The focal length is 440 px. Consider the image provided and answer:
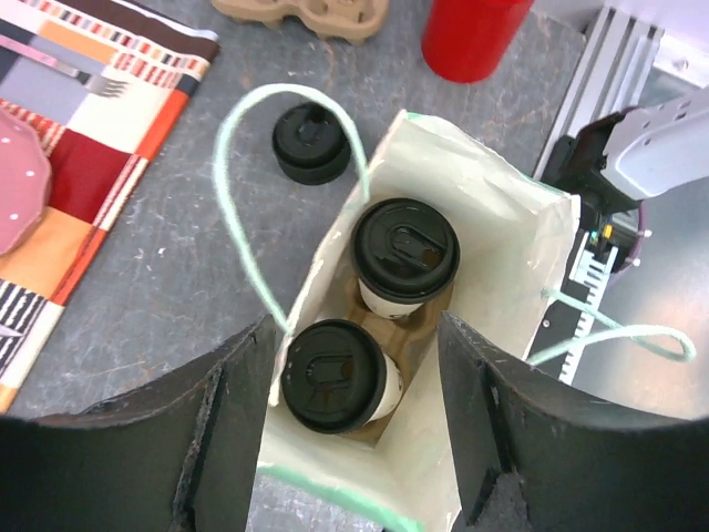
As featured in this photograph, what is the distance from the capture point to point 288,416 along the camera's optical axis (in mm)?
352

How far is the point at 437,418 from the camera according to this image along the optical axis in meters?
0.308

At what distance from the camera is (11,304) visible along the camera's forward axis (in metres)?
0.465

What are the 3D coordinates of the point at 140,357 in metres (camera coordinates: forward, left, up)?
(0.467, 0.239, -0.097)

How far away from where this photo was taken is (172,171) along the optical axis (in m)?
0.508

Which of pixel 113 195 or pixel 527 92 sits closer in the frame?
pixel 113 195

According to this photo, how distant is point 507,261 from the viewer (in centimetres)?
30.7

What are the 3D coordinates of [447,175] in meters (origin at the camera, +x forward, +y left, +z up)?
(0.293, -0.058, 0.062)

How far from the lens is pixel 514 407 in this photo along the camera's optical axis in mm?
76

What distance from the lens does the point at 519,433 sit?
0.072 m

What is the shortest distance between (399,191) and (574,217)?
0.450 ft

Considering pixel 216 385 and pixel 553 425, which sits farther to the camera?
pixel 216 385

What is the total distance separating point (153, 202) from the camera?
19.66 inches

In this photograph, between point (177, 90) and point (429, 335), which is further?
point (177, 90)

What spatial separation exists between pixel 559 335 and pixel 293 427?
331 millimetres

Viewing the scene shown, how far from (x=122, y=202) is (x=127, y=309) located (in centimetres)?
12.1

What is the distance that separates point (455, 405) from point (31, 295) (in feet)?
1.706

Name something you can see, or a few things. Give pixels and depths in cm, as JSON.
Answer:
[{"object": "open paper bag", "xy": [487, 223], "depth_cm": 32.4}]
